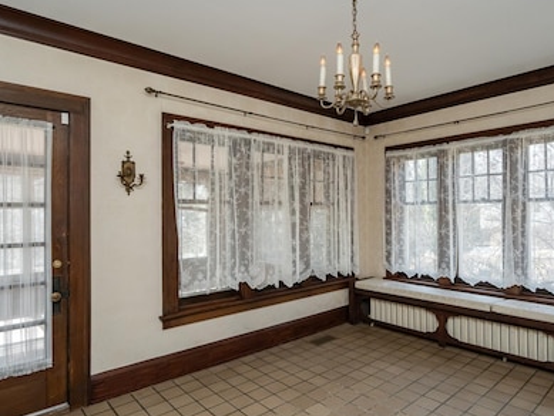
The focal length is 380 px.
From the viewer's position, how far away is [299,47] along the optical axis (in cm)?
315

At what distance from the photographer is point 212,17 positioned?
8.93ft

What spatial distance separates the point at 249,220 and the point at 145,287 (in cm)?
114

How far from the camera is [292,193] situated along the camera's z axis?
4.25 meters

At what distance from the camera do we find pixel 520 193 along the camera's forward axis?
3618 millimetres

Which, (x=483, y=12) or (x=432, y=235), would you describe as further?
(x=432, y=235)

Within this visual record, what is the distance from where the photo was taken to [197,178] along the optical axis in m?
3.55

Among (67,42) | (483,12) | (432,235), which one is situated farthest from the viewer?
(432,235)

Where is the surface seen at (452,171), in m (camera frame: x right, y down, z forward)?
(2.02, -0.42, 4.17)

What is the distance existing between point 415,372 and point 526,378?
3.15 ft

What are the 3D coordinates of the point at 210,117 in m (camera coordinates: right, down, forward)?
(-0.62, -0.87, 3.72)

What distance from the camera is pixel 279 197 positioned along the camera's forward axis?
412 centimetres

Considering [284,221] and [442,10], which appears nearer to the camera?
[442,10]

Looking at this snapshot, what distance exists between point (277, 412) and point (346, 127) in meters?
3.51

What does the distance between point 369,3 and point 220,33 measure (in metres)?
1.16

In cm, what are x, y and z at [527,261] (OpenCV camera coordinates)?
(252, 53, 358)

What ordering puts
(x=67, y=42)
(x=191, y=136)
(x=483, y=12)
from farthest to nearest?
1. (x=191, y=136)
2. (x=67, y=42)
3. (x=483, y=12)

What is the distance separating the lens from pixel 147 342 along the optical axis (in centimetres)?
331

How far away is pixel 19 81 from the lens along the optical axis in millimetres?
2800

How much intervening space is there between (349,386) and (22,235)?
2728 millimetres

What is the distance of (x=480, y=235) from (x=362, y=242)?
163 centimetres

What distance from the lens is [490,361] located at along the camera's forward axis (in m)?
3.56
